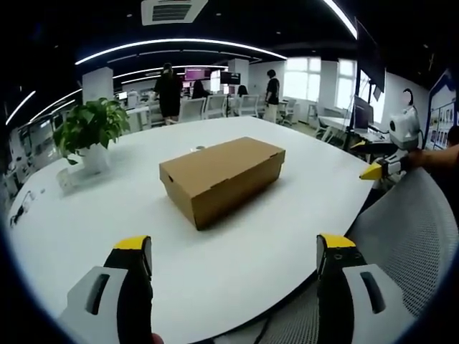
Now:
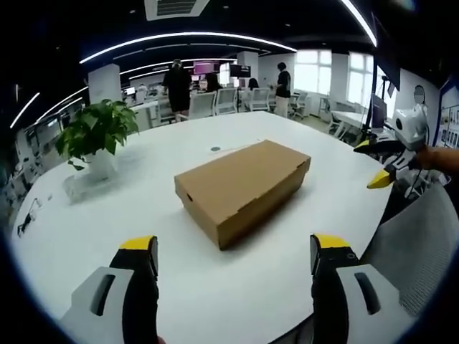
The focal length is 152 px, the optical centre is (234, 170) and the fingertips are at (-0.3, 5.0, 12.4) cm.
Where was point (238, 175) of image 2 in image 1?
[215, 162]
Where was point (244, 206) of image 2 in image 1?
[216, 184]
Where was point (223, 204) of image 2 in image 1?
[199, 182]
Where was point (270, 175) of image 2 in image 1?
[244, 162]
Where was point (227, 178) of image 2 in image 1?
[205, 164]
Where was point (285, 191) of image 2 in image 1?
[260, 179]
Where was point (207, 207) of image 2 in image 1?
[185, 185]
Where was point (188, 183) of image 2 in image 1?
[171, 168]
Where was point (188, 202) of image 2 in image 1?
[169, 184]
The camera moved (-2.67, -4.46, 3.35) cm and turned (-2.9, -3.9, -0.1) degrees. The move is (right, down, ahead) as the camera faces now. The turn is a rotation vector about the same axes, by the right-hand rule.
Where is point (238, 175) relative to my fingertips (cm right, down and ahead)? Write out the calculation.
Same point in image 1: (215, 162)
Lens distortion: small
With the camera's turn undone = (215, 162) rotated by (2.9, 3.9, 0.1) degrees = (225, 154)
Shift in y = 154 - 175 = -21 px
Pixels from centre = 154 - 170 = -16 px
Depth = (focal length * move down - pixels from centre * move ahead) / shift = (152 * (-4.46) - (-16) * 3.35) / (-21) = (-677.92 - (-53.6)) / (-21) = -624.32 / (-21) = 29.7 cm
Right of the camera = (x - centre x) * depth / focal length = (238 - 234) * 29.7 / 152 = 0.8 cm
Down from the camera = (y - centre y) * depth / focal length = (175 - 170) * 29.7 / 152 = 1.0 cm
From the fingertips = (right, down, depth) - fingertips = (0.8, 1.0, 29.7) - (-0.3, 5.0, 12.4) = (1.1, -4.0, 17.3) cm
Between the fingers? no
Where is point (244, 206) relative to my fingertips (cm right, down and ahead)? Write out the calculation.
Same point in image 1: (216, 184)
Lens distortion: small
With the camera's turn undone = (216, 184) rotated by (2.9, 3.9, 0.1) degrees = (226, 176)
Shift in y = 176 - 206 = -30 px
Pixels from centre = 176 - 170 = 6 px
Depth = (focal length * move down - pixels from centre * move ahead) / shift = (152 * (-4.46) - 6 * 3.35) / (-30) = (-677.92 - 20.1) / (-30) = -698.02 / (-30) = 23.3 cm
Right of the camera ~ 1.4 cm
Down from the camera ~ 5.6 cm
From the fingertips = (right, down, depth) - fingertips = (1.4, 5.6, 23.3) - (-0.3, 5.0, 12.4) = (1.7, 0.6, 10.9) cm
Between the fingers? no
